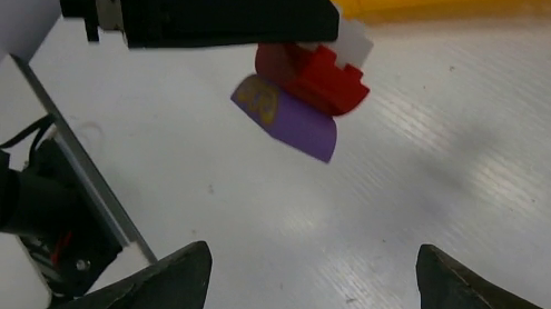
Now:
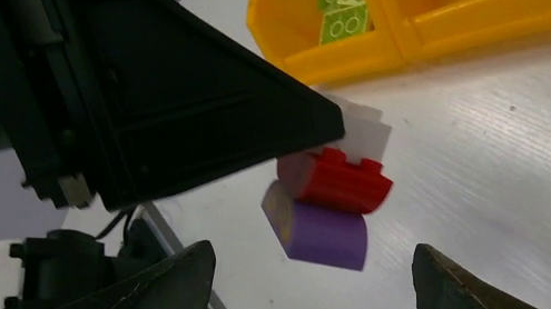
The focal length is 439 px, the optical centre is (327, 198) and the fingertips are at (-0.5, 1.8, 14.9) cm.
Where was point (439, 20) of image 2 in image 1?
out of view
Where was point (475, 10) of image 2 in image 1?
out of view
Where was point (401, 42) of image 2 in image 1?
out of view
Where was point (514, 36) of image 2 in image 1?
[462, 4]
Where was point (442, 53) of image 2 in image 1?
[395, 7]
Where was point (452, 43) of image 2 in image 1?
out of view
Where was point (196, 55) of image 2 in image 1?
out of view
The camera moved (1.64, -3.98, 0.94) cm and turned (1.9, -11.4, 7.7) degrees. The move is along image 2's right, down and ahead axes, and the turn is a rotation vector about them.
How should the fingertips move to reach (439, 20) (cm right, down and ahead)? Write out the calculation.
In image 1: out of view, so can't triangulate
Depth ~ 27.8 cm
Right of the camera ~ 7.2 cm
Down from the camera ~ -11.4 cm
From the fingertips = (right, down, depth) - fingertips = (7.2, -11.4, 27.8) - (-0.5, 1.8, 14.9) = (7.7, -13.2, 12.9) cm
Would closing now pinch that exact spot? no
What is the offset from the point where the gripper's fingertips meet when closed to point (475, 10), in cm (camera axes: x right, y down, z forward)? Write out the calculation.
In image 1: out of view, so can't triangulate
Depth ~ 26.3 cm
Right of the camera ~ 9.0 cm
Down from the camera ~ -11.4 cm
From the fingertips = (right, down, depth) - fingertips = (9.0, -11.4, 26.3) - (-0.5, 1.8, 14.9) = (9.5, -13.2, 11.4) cm
Would closing now pinch that exact spot? no
